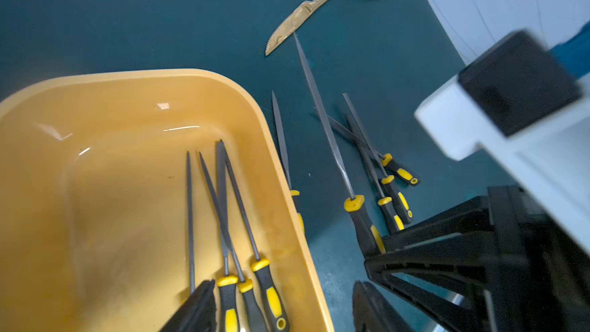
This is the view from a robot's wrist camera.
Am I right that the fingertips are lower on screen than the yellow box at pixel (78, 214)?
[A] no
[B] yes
B
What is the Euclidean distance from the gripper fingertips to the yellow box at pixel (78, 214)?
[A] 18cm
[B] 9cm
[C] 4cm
A
